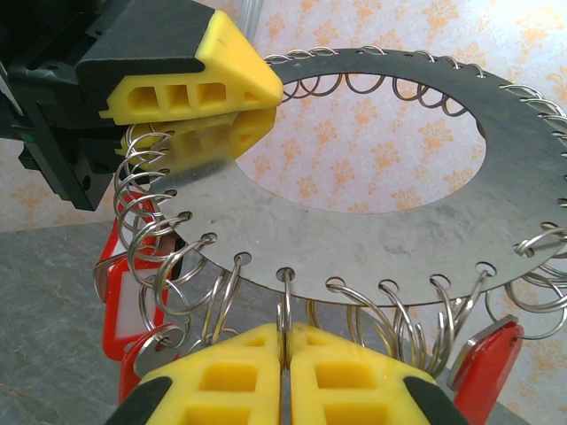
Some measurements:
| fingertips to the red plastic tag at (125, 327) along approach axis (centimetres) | 3 |
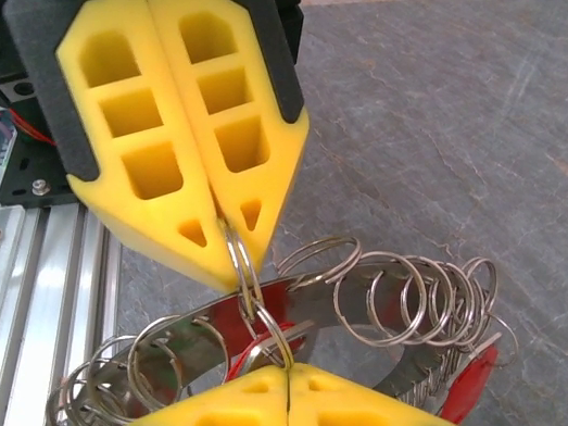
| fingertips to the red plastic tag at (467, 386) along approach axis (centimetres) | 2 |
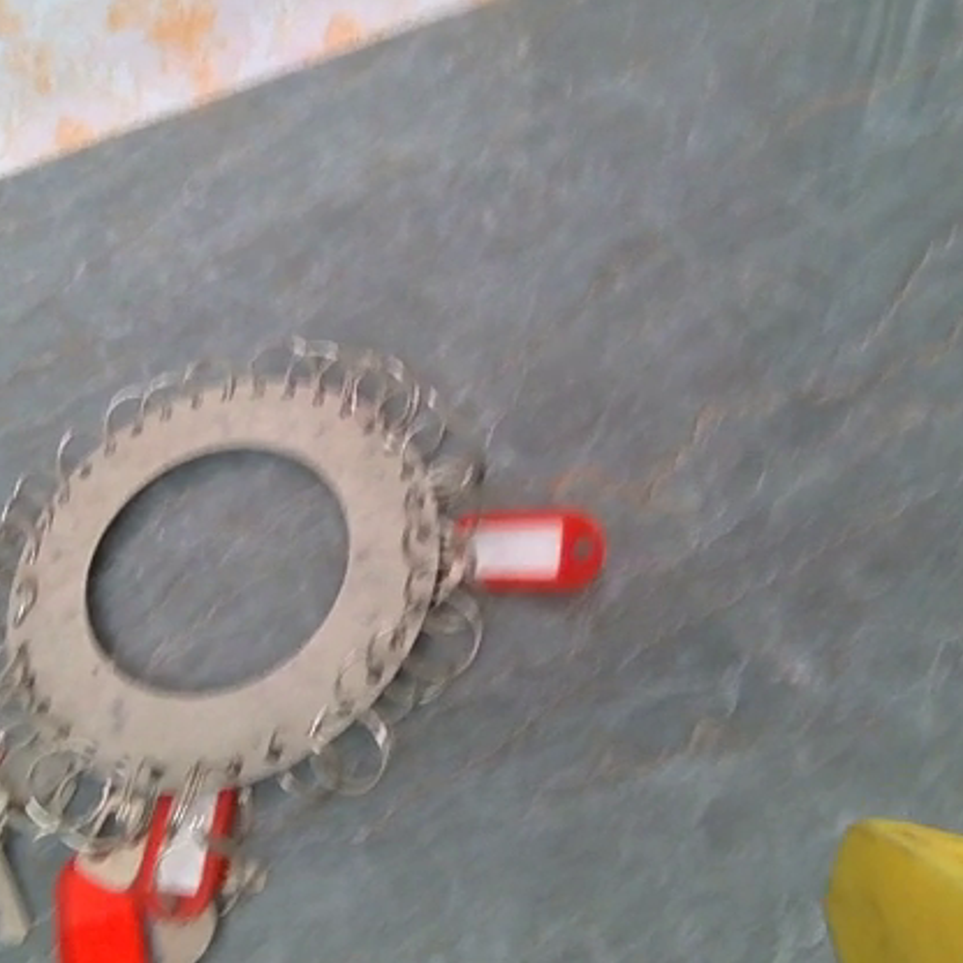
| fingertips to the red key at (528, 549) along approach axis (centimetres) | 15 |
